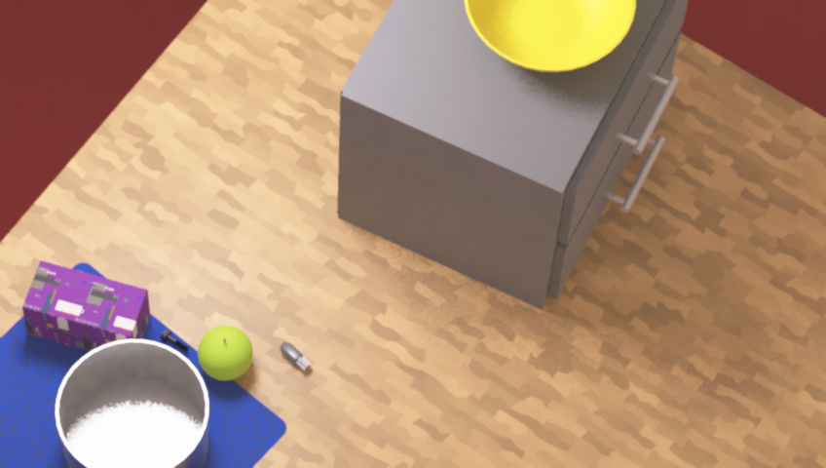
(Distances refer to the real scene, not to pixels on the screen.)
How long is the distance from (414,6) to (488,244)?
11.45 inches

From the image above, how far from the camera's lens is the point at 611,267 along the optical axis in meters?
3.36

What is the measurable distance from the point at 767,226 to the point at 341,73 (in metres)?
0.55

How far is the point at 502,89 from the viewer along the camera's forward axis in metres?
3.14

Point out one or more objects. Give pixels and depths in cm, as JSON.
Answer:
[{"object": "plug", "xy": [294, 356], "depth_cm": 327.9}]

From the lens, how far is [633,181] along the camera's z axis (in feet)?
10.93

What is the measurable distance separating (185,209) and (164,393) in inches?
9.60

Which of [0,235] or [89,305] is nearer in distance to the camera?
[89,305]

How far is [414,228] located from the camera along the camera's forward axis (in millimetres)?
3312

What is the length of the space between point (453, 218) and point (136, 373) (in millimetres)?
406

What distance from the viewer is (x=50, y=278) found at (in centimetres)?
325.0

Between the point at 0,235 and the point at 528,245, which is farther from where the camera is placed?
the point at 0,235

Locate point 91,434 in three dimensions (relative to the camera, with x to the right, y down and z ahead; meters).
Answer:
(-0.368, 0.229, 3.236)

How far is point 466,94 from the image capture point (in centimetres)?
313.3

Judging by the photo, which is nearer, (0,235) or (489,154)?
(489,154)

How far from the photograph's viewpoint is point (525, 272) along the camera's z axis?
3.27 metres

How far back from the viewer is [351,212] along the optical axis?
3353 mm

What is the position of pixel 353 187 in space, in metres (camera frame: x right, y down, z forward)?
(-0.070, -0.054, 3.298)
